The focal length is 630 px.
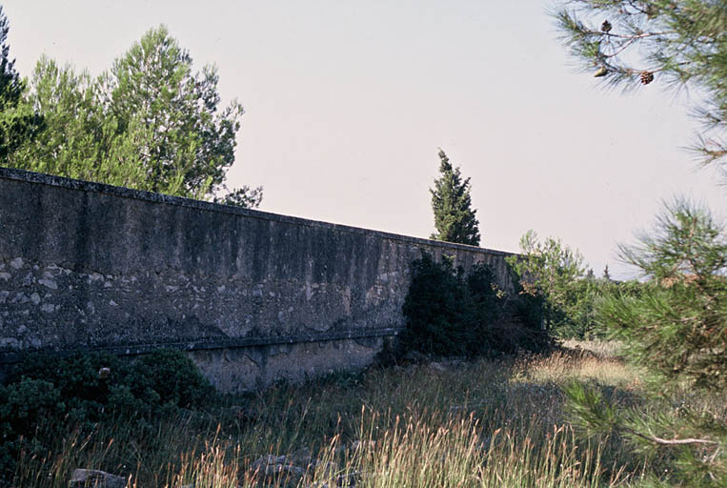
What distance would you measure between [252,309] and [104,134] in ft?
62.7

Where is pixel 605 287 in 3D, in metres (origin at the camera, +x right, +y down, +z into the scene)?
(1.52, 0.27, 3.97)

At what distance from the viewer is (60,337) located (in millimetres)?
6523

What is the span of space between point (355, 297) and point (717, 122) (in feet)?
24.7

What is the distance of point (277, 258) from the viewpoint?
9.19 meters

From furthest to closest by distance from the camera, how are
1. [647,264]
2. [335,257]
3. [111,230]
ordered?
1. [335,257]
2. [111,230]
3. [647,264]

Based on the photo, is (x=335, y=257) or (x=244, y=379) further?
(x=335, y=257)

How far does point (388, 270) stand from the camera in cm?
1158

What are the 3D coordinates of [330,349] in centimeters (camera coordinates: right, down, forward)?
(-54, 170, 1018)

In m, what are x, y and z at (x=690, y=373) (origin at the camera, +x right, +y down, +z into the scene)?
(1.78, 0.70, 3.44)

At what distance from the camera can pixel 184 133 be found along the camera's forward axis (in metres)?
26.6

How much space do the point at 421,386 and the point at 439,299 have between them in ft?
13.1

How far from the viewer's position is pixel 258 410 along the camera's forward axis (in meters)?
7.01

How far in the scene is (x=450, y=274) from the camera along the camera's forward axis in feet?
41.9

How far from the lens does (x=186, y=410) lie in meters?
6.44

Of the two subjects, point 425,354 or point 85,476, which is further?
point 425,354

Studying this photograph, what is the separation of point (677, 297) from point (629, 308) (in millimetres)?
243

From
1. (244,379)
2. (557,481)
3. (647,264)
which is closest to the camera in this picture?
(647,264)

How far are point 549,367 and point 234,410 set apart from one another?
6616 millimetres

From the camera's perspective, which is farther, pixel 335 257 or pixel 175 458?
pixel 335 257

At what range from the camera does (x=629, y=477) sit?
218 inches

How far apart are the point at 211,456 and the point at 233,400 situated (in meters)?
2.65

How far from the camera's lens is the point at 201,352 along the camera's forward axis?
8.04 metres
